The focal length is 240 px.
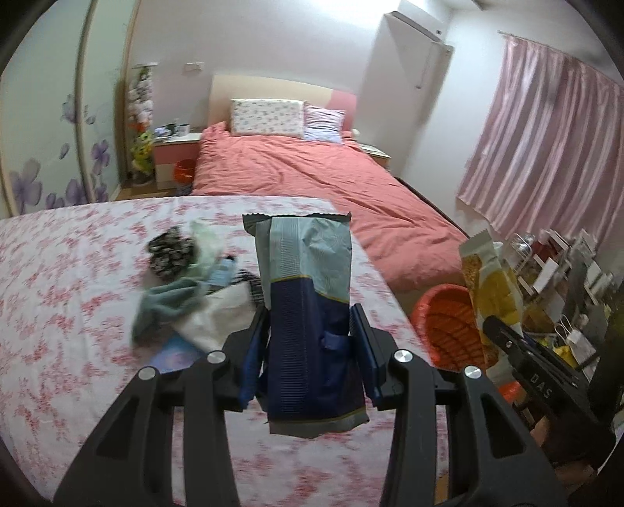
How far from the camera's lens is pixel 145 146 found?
1555 mm

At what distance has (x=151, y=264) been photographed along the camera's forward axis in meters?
0.27

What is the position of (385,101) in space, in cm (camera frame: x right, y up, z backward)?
(86.3, 179.5, -228.5)

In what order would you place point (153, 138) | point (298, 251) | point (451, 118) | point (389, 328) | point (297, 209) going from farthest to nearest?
point (451, 118) → point (153, 138) → point (297, 209) → point (389, 328) → point (298, 251)

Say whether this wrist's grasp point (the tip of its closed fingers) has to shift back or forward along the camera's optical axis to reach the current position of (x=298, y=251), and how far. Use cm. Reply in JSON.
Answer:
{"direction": "back", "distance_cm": 2.4}

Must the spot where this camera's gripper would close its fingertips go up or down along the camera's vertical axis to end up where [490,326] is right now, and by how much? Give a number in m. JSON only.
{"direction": "down", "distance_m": 0.027}

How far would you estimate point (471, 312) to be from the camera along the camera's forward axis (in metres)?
0.43

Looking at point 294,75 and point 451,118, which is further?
point 451,118

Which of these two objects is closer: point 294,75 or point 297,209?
point 297,209

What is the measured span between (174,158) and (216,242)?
5.972 feet

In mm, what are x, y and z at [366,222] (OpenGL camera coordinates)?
(251, 152, -1071)

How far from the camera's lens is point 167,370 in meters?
0.18

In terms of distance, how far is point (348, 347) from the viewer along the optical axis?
0.10 m

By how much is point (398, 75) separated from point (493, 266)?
2.97 metres

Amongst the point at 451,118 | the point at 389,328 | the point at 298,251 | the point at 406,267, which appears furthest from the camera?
the point at 451,118

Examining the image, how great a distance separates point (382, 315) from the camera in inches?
12.90

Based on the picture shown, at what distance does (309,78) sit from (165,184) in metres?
1.68

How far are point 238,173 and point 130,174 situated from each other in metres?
1.50

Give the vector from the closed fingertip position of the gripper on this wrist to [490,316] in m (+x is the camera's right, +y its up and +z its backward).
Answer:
(0.158, -0.020, -0.034)

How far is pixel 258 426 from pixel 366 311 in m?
0.21

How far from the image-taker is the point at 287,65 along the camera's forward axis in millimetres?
1726

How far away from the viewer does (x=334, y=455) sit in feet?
0.57

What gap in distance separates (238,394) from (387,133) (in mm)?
3131

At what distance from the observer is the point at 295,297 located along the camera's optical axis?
0.10 m

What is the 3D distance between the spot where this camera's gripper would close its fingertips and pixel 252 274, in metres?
0.20

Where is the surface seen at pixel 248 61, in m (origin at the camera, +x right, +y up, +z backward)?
(-0.568, 1.740, -1.582)

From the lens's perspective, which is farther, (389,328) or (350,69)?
(350,69)
